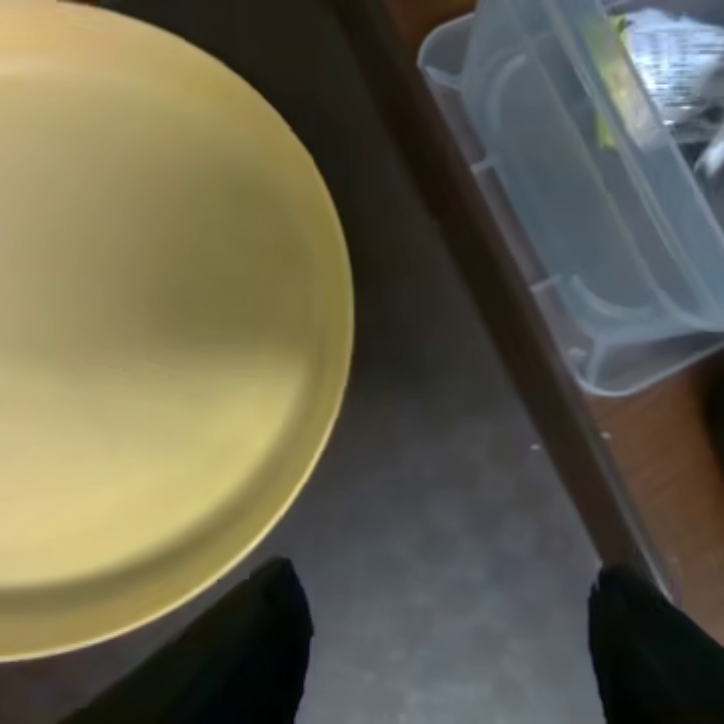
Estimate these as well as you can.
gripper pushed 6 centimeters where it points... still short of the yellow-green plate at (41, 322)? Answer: yes
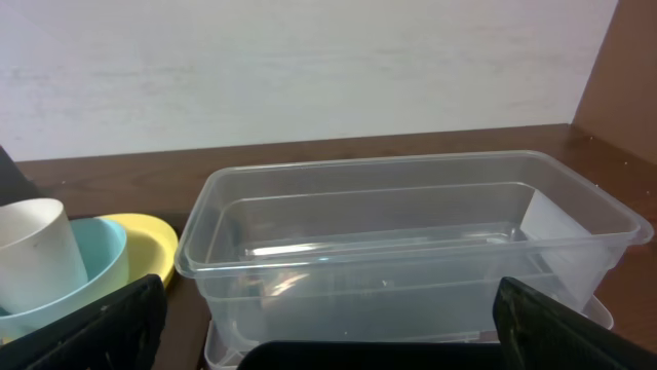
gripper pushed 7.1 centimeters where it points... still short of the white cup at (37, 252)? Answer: yes
